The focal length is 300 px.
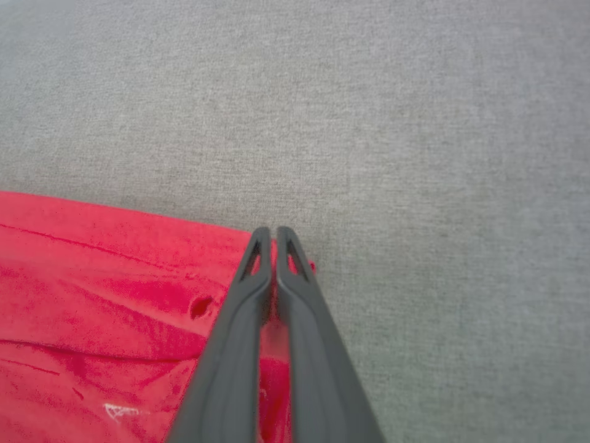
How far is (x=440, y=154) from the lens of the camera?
6.34 inches

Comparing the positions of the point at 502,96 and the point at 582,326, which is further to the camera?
the point at 502,96

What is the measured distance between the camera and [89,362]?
0.518ft

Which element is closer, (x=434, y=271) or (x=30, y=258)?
(x=434, y=271)

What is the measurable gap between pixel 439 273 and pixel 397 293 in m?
0.02

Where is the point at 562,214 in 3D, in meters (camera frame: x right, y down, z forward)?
(0.125, -0.003, 0.146)

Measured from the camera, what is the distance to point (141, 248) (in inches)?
6.50

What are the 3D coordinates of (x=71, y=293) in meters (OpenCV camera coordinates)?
(-0.137, 0.045, 0.172)

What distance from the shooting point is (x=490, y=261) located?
14.5 centimetres

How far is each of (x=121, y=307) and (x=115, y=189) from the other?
7.6 centimetres

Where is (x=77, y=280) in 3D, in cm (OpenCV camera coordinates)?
(-13.3, 3.7, 17.2)

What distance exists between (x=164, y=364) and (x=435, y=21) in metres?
0.25

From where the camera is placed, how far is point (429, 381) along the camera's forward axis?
0.455ft

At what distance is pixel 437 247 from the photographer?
150mm

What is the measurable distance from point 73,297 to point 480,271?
0.22 meters

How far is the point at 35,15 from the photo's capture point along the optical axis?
28.3cm

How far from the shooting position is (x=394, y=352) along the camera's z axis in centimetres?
14.3

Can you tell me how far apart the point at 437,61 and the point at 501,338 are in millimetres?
149

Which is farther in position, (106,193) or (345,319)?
(106,193)

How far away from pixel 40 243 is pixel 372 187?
0.21 meters

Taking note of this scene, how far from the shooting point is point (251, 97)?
0.19 metres
